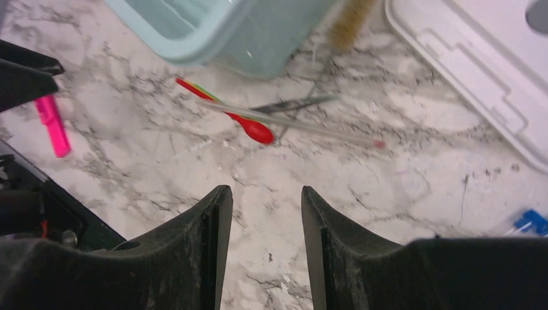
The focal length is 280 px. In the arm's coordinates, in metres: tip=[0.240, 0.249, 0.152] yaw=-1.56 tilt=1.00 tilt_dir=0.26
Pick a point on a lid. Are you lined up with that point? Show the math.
Lid: at (478, 42)
Where the gripper would land if lowered straight down: (320, 185)
Offset right in the image ≈ 0.133 m
Offset up in the image ≈ 0.115 m
Image right, in the arm's axes = (cos(yaw), sin(yaw)) = (cos(-1.56), sin(-1.56)) = (0.011, -1.000)
Image up, in the arm's axes = (-sin(yaw), cos(yaw)) = (1.000, 0.011)
Move = offset right × image right + offset up × image up = 0.133 × (0.011, -1.000) + 0.115 × (1.000, 0.011) = (0.116, -0.132) m
New position = tip + move = (0.240, 0.249) + (0.116, -0.132) = (0.356, 0.117) m
Distance to move = √(0.116² + (-0.132)²) = 0.176 m
Lined up (within 0.02 m)? 0.176 ≥ 0.02, so no
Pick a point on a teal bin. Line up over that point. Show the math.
Teal bin: at (261, 33)
Where the gripper would land if lowered straight down: (320, 185)
Offset right in the image ≈ -0.021 m
Offset up in the image ≈ 0.112 m
Image right, in the arm's axes = (cos(yaw), sin(yaw)) = (cos(-1.56), sin(-1.56)) = (0.011, -1.000)
Image up, in the arm's axes = (-sin(yaw), cos(yaw)) = (1.000, 0.011)
Move = offset right × image right + offset up × image up = -0.021 × (0.011, -1.000) + 0.112 × (1.000, 0.011) = (0.112, 0.022) m
New position = tip + move = (0.240, 0.249) + (0.112, 0.022) = (0.352, 0.271) m
Distance to move = √(0.112² + 0.022²) = 0.114 m
Lined up before the move (within 0.02 m)? 0.114 ≥ 0.02, so no
